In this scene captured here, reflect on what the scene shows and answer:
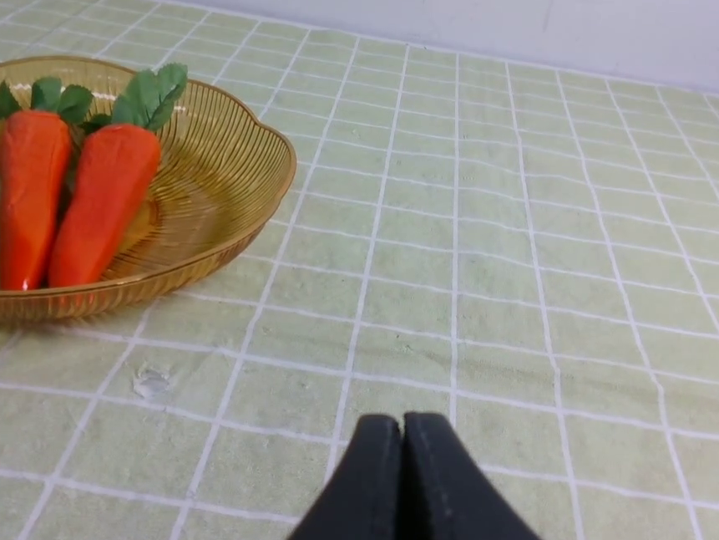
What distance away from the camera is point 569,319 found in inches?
15.45

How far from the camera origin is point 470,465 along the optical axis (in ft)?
0.32

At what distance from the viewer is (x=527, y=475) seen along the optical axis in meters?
0.30

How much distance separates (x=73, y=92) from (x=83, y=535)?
0.30 metres

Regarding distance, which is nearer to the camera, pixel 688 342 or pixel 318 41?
pixel 688 342

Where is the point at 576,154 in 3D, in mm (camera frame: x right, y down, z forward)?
(164, -87, 570)

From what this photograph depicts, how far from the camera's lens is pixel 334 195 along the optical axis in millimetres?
470

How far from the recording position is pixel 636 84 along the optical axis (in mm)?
724

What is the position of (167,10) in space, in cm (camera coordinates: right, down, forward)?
(-17.8, -24.1, 71.3)

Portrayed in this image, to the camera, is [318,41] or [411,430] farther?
[318,41]

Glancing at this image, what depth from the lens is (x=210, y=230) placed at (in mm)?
412

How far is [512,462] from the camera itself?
305mm

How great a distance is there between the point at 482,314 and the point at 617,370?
0.232 ft

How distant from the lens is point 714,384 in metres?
0.36

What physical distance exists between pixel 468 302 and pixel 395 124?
220mm

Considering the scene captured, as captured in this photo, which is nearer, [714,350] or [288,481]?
[288,481]

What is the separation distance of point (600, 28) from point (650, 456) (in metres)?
0.51

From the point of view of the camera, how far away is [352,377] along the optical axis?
335mm

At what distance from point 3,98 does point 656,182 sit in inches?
17.10

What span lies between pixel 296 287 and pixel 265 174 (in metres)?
0.08

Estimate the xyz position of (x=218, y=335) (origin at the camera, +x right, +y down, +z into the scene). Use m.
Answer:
(-0.064, 0.030, 0.346)

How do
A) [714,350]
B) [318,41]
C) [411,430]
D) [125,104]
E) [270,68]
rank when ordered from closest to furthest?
[411,430]
[714,350]
[125,104]
[270,68]
[318,41]

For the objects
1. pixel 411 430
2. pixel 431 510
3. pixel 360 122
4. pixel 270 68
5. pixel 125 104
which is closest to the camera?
pixel 431 510
